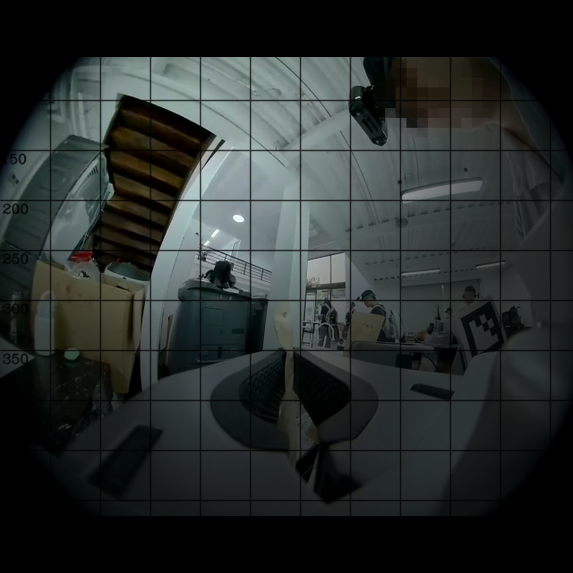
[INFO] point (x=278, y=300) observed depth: 1.1 metres
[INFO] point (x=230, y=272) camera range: 1.1 metres
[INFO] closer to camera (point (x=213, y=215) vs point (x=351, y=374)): point (x=351, y=374)
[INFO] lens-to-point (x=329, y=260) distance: 6.9 metres
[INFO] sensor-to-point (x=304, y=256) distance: 1.2 metres
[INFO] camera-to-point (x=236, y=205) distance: 5.5 metres
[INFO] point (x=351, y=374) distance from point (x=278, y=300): 1.0 metres
